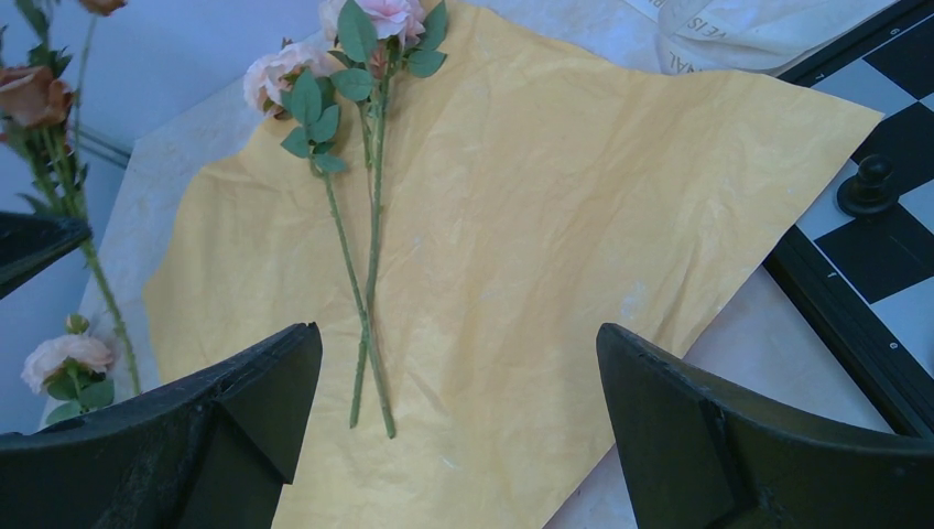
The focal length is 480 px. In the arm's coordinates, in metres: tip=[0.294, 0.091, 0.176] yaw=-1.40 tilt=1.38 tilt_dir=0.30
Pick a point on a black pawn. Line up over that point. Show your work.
Black pawn: pixel (867, 197)
Going straight down, the gripper lands at: (592, 406)
Offset right in the image ≈ 0.138 m
Offset up in the image ≈ 0.071 m
Image right, in the arm's axes = (cos(yaw), sin(yaw)) = (cos(-1.40), sin(-1.40)) = (0.170, -0.985)
Image up, in the arm's axes = (-sin(yaw), cos(yaw)) = (0.985, 0.170)
Move = offset right × image right + offset up × image up = 0.138 × (0.170, -0.985) + 0.071 × (0.985, 0.170) = (0.093, -0.124) m
New position = tip + move = (0.294, 0.091) + (0.093, -0.124) = (0.387, -0.033) m
Distance to move = √(0.093² + (-0.124)²) = 0.155 m
Lined up before moving (within 0.02 m)? 0.155 ≥ 0.02, so no
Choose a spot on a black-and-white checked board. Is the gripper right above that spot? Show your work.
Black-and-white checked board: pixel (850, 265)
Going straight down, the gripper lands at: (592, 406)
Offset right in the image ≈ 0.126 m
Offset up in the image ≈ 0.046 m
Image right, in the arm's axes = (cos(yaw), sin(yaw)) = (cos(-1.40), sin(-1.40)) = (0.170, -0.985)
Image up, in the arm's axes = (-sin(yaw), cos(yaw)) = (0.985, 0.170)
Move = offset right × image right + offset up × image up = 0.126 × (0.170, -0.985) + 0.046 × (0.985, 0.170) = (0.067, -0.116) m
New position = tip + move = (0.294, 0.091) + (0.067, -0.116) = (0.361, -0.025) m
Distance to move = √(0.067² + (-0.116)²) = 0.134 m
Lined up (within 0.02 m)? 0.134 ≥ 0.02, so no
